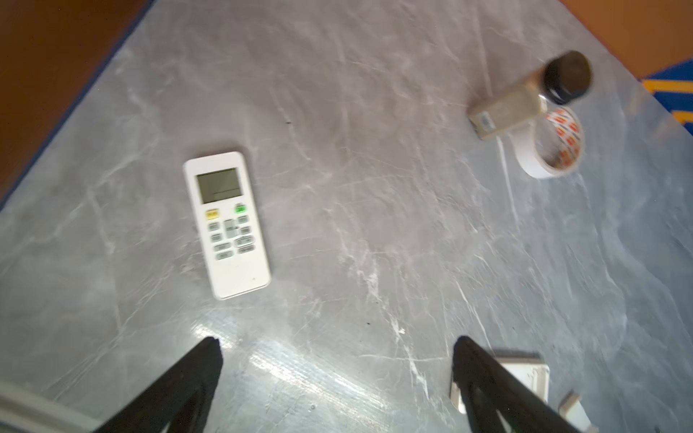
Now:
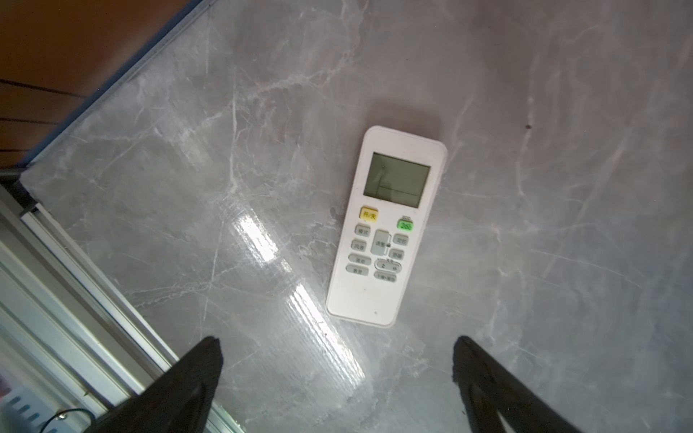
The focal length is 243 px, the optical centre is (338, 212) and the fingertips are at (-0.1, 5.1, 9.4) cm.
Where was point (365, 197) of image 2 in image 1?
[204, 204]
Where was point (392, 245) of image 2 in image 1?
[239, 225]
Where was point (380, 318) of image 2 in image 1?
[259, 281]
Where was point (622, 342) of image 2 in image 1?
[426, 213]
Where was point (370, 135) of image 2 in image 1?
[188, 167]
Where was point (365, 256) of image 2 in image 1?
[225, 242]
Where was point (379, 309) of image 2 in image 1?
[255, 275]
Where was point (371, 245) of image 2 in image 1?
[225, 233]
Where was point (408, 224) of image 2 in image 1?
[242, 207]
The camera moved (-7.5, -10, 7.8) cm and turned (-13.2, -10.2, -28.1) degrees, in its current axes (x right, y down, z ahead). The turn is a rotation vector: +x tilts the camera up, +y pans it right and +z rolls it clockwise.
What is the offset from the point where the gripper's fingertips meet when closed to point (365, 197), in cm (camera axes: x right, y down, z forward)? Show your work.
Match in image 1: (204, 204)
Lens distortion: small
Without the rotation = (204, 204) rotated by (13.2, 10.2, 28.1) degrees = (280, 99)
Parallax in y = 99 − 197 = -98 px
Pixels from centre = 99 − 212 = -113 px
Depth = (focal length × move down − pixels from centre × move ahead) ÷ parallax = (243 × (-10) − (-113) × 7.8) ÷ (-98) = (-2430 − (-881.4)) ÷ (-98) = -1548.6 ÷ (-98) = 15.8 cm
Right of the camera = (x − centre x) × depth ÷ focal length = (365 − 338) × 15.8 ÷ 243 = 1.8 cm
Down from the camera = (y − centre y) × depth ÷ focal length = (197 − 212) × 15.8 ÷ 243 = -1.0 cm
From the fingertips = (right, down, depth) − fingertips = (1.8, -1.0, 15.8) − (-0.1, 5.1, 9.4) = (1.9, -6.1, 6.4) cm
Would the fingertips close on that exact spot? no
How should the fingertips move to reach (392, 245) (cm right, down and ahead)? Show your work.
Match in image 1: (239, 225)
Lens distortion: small
Without the rotation = (239, 225) rotated by (13.2, 10.2, 28.1) degrees = (301, 134)
Parallax in y = 134 − 245 = -111 px
Pixels from centre = 134 − 212 = -78 px
Depth = (focal length × move down − pixels from centre × move ahead) ÷ parallax = (243 × (-10) − (-78) × 7.8) ÷ (-111) = (-2430 − (-608.4)) ÷ (-111) = -1821.6 ÷ (-111) = 16.4 cm
Right of the camera = (x − centre x) × depth ÷ focal length = (392 − 338) × 16.4 ÷ 243 = 3.6 cm
Down from the camera = (y − centre y) × depth ÷ focal length = (245 − 212) × 16.4 ÷ 243 = 2.2 cm
From the fingertips = (right, down, depth) − fingertips = (3.6, 2.2, 16.4) − (-0.1, 5.1, 9.4) = (3.7, -2.9, 7.0) cm
Would the fingertips close on that exact spot? no
